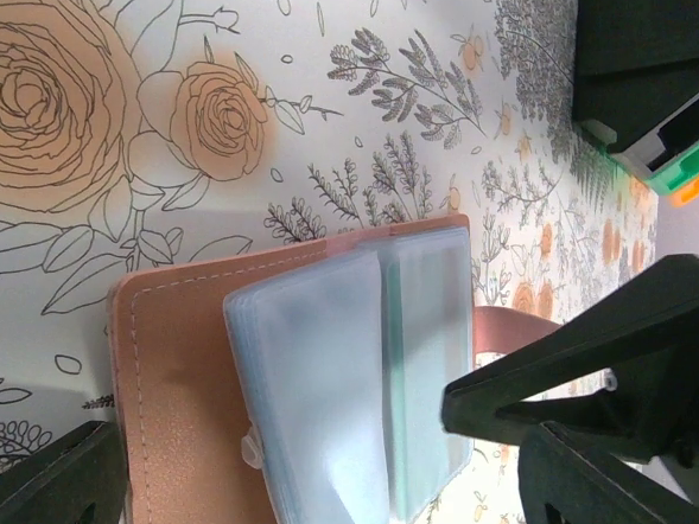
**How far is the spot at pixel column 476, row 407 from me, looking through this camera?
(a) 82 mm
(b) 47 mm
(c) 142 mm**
c

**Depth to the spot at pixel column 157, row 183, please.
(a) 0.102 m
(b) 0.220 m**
a

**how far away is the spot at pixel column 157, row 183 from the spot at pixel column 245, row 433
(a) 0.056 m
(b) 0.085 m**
a

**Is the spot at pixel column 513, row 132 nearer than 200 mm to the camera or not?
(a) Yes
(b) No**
b

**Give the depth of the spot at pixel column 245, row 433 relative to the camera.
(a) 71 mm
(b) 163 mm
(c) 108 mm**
c

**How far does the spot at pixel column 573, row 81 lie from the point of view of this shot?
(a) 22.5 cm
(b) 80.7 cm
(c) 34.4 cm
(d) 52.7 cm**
c

